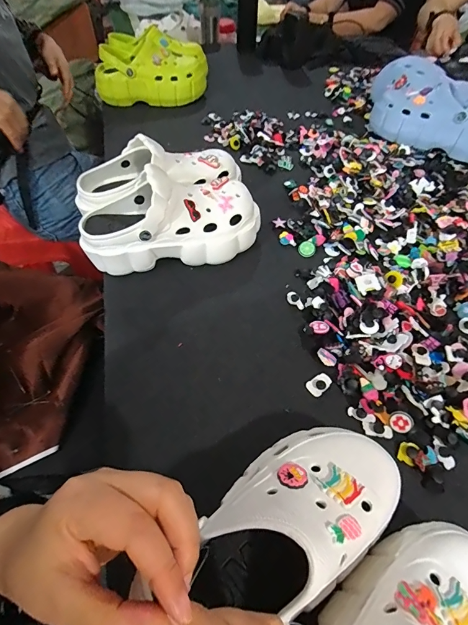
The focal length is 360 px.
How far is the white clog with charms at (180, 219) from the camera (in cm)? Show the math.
Edge pixels: (79, 226), (258, 206)
True size ≈ 26.4 cm
Size in pixels = √((258 − 79)² + (226 − 206)²) = 180 px
Distance from the camera = focal length × true size ÷ size in pixels = 360 × 26.4 ÷ 180 = 52.8 cm
